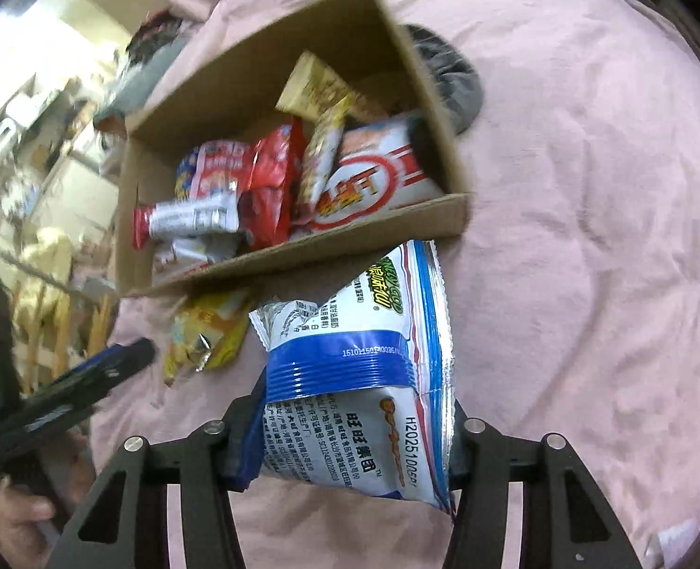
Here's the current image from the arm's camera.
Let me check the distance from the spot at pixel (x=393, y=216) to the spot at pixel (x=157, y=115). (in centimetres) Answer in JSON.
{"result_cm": 26.8}
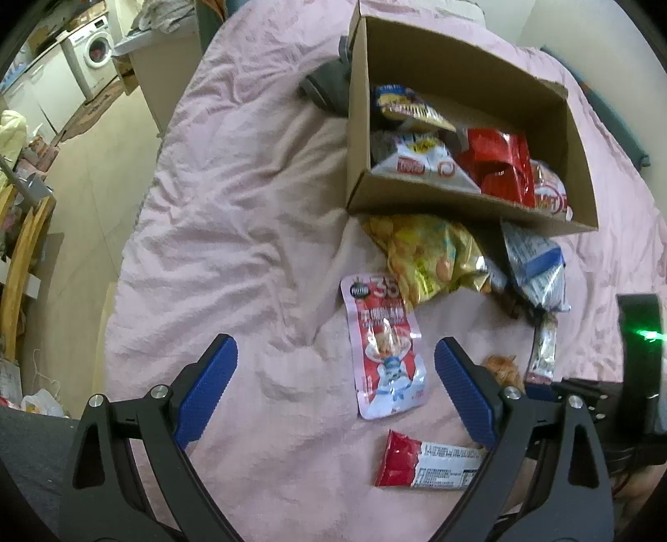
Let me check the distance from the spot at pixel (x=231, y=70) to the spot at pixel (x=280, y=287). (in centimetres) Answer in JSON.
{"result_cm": 31.9}
